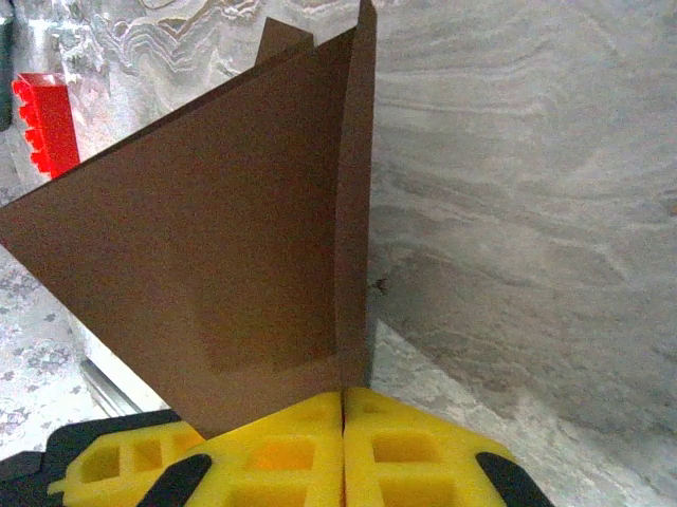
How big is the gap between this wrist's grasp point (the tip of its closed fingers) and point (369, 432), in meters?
0.023

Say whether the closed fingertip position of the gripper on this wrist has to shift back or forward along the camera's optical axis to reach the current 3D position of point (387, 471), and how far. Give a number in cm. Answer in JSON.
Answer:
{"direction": "back", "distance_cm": 3.4}

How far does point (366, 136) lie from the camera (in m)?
0.094

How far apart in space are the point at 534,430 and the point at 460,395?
1.9 centimetres

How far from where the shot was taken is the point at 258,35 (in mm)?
119

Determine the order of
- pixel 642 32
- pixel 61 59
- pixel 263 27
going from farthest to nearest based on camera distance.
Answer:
1. pixel 61 59
2. pixel 263 27
3. pixel 642 32

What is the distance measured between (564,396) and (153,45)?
18.5 cm

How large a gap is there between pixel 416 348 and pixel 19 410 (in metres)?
0.670

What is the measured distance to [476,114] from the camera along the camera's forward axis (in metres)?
0.081

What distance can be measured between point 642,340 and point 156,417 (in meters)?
0.138

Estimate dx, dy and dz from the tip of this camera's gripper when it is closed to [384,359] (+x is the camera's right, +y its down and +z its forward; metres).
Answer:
(0.012, -0.004, 0.028)

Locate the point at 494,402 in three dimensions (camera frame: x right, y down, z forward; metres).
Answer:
(0.037, 0.036, 0.098)

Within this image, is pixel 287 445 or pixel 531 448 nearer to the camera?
pixel 287 445

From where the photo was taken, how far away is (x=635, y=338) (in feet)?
0.237

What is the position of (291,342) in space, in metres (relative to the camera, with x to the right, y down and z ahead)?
(-0.013, 0.023, 0.107)

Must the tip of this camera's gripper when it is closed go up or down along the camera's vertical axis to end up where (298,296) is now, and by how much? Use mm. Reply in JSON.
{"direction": "up", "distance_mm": 25}

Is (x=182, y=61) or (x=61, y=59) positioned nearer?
(x=182, y=61)

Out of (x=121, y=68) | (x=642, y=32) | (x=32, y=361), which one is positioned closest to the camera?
(x=642, y=32)

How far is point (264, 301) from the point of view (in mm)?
100

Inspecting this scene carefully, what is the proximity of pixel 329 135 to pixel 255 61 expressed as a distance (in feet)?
0.174

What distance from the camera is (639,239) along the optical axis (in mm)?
68

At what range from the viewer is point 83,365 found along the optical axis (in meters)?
0.574

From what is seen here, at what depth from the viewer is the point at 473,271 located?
0.301ft

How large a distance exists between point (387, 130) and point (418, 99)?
0.035 feet

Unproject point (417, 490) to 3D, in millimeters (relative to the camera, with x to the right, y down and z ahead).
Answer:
(11, 34, 59)

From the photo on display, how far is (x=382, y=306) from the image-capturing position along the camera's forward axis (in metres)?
0.115

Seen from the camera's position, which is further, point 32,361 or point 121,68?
point 32,361
